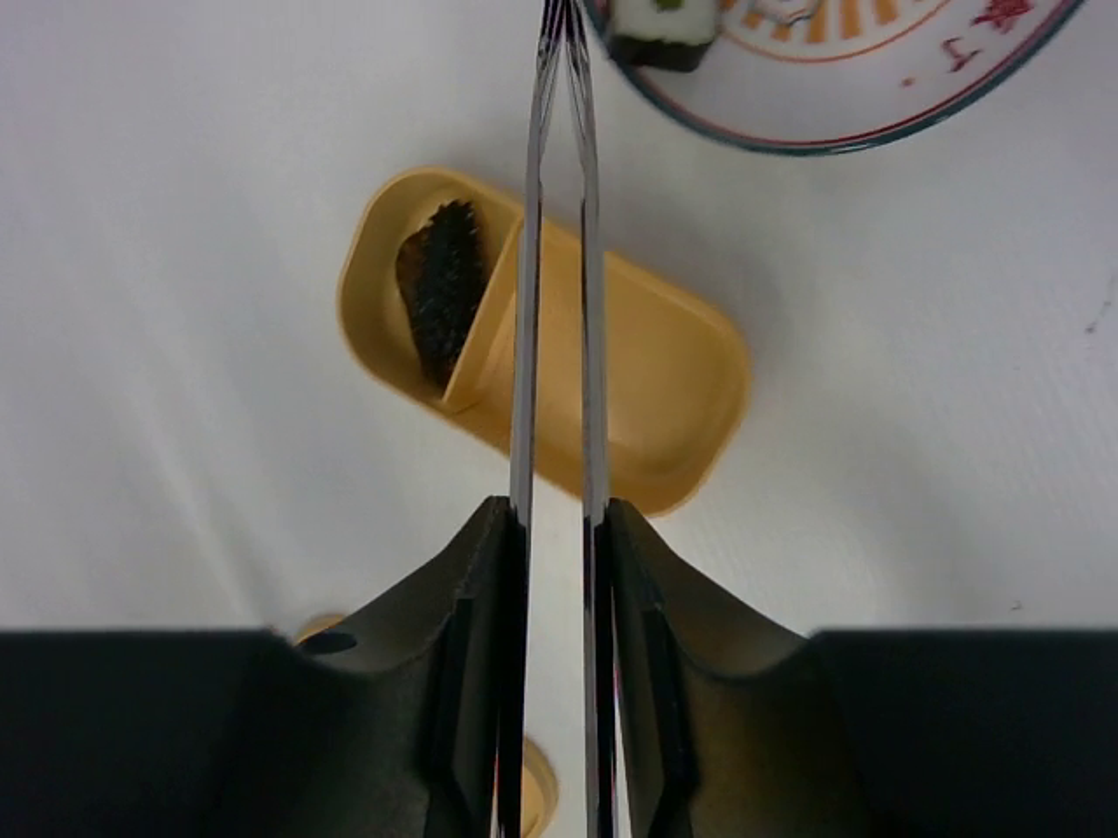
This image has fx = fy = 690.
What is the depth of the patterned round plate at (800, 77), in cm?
24.9
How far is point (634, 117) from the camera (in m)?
0.30
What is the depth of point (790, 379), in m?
0.30
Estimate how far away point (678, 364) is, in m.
0.32
